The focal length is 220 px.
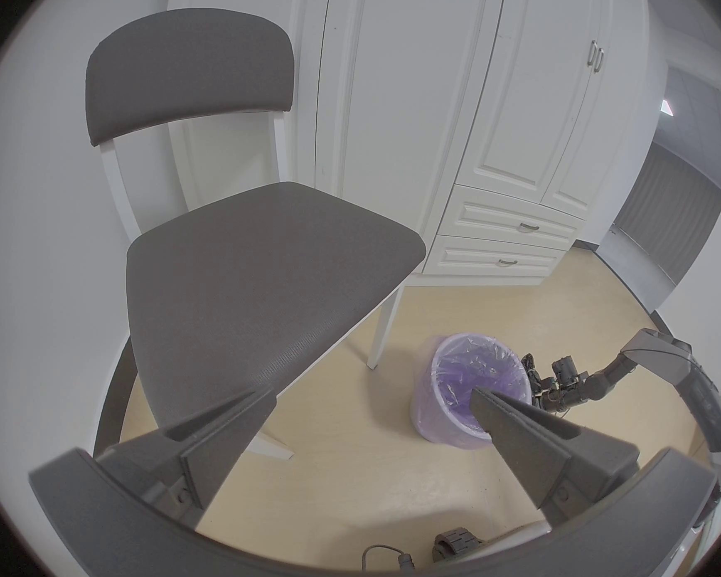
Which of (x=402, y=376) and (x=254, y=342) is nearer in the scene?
(x=254, y=342)

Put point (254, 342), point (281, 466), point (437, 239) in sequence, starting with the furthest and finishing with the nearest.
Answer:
point (437, 239) → point (281, 466) → point (254, 342)

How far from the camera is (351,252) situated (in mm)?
268

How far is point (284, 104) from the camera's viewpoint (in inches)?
13.69

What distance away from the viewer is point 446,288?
0.91m

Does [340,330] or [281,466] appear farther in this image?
[281,466]

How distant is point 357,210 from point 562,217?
0.92m

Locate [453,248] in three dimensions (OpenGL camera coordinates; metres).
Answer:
(0.342, 0.147, -0.746)

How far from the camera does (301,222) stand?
0.31 meters

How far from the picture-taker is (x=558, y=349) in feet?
2.28

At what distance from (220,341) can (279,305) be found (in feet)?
0.20

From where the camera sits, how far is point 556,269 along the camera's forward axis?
45.96 inches

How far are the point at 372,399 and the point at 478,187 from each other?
704 millimetres

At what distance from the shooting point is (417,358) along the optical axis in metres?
0.64

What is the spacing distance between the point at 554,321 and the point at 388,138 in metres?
1.09

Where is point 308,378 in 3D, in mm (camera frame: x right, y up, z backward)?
(-148, -254, -576)

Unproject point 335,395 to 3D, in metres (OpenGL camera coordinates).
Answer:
(-0.068, -0.291, -0.548)

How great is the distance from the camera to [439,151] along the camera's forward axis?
0.49 metres

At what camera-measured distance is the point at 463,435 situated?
0.30 metres

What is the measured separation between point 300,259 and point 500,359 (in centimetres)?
46.5

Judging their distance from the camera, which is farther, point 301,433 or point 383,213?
point 383,213

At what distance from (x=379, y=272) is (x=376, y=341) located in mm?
310

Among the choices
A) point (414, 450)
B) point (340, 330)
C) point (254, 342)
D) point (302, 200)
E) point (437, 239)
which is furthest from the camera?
point (437, 239)
